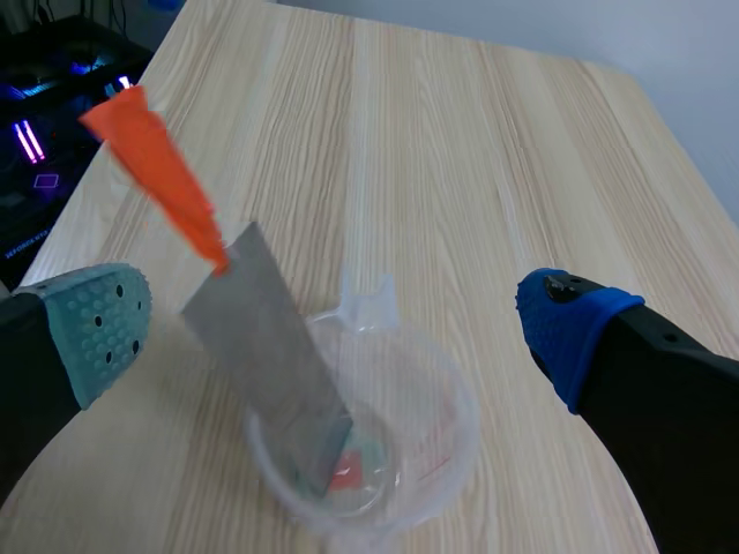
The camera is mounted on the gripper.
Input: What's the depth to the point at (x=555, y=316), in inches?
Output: In this image, the depth of the point at (x=555, y=316) is roughly 3.8 in.
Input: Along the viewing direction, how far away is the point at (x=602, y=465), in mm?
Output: The point at (x=602, y=465) lies at roughly 268 mm from the camera.
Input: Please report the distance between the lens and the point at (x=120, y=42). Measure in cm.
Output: Along the camera's viewing axis, the point at (x=120, y=42) is 91.1 cm out.
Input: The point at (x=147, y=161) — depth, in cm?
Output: The point at (x=147, y=161) is at a depth of 11.7 cm.
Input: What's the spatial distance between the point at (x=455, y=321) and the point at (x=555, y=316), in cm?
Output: The point at (x=455, y=321) and the point at (x=555, y=316) sit about 22.1 cm from each other.
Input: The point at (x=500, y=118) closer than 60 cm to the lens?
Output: Yes.
